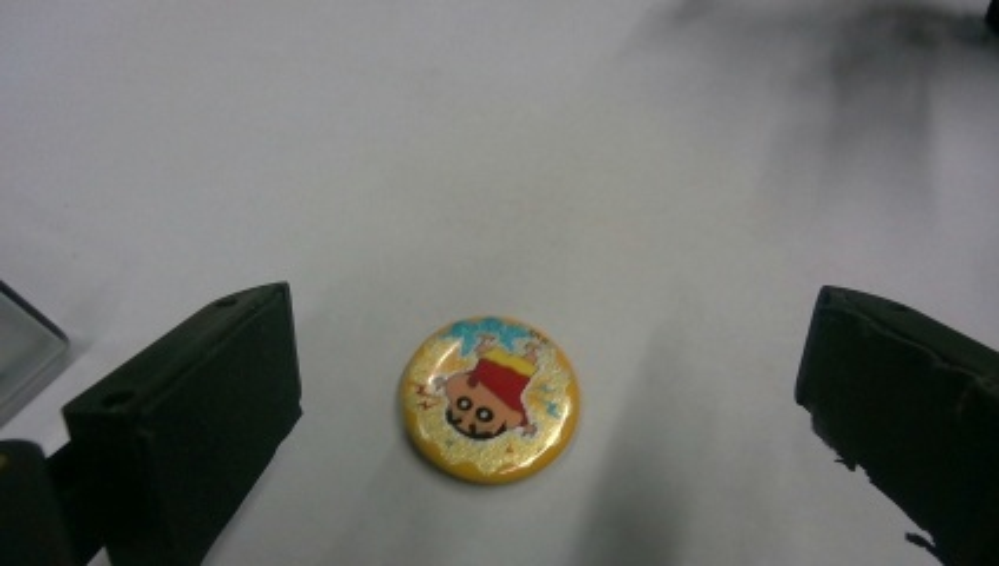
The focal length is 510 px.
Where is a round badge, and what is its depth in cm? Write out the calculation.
Pixel: (491, 392)
Opposite edges: (404, 400), (578, 400)
Apparent size = 578 - 404 = 174 px
Actual size ~ 4.4 cm
Distance = focal length * actual size / apparent size = 510 * 4.4 / 174 = 12.9 cm
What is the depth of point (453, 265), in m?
0.157
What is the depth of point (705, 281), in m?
0.159
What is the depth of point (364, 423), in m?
0.128
